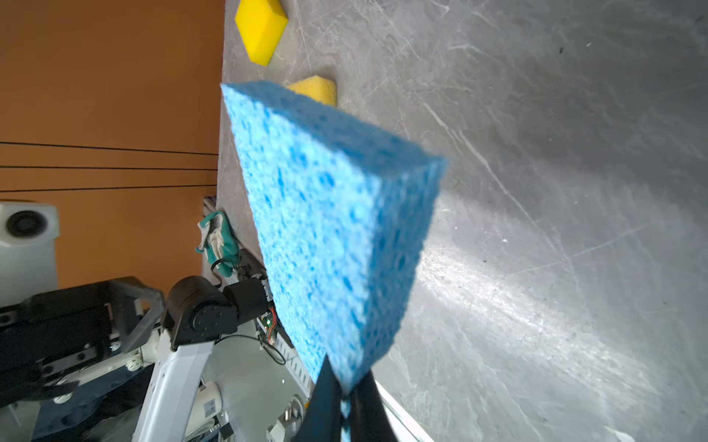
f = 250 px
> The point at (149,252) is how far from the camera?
0.575 m
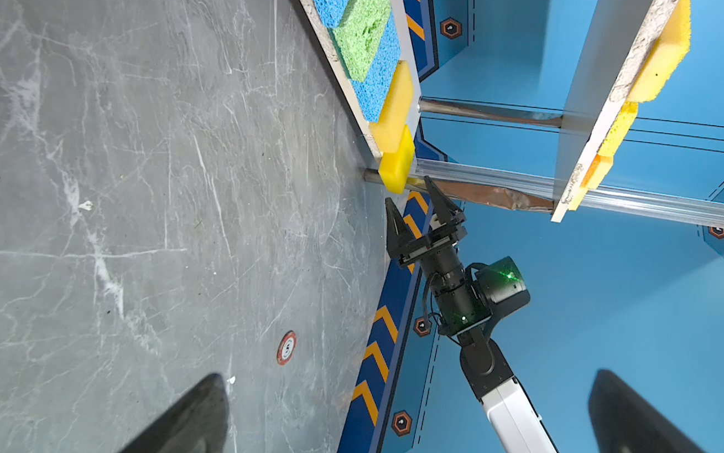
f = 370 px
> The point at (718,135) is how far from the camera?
0.655 m
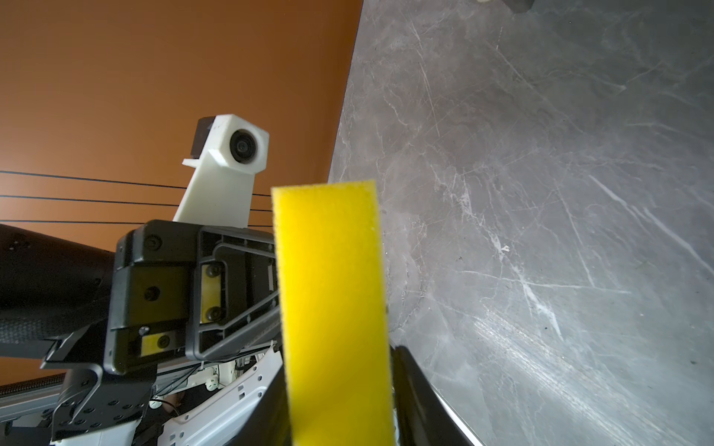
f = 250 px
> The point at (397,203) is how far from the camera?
0.398 m
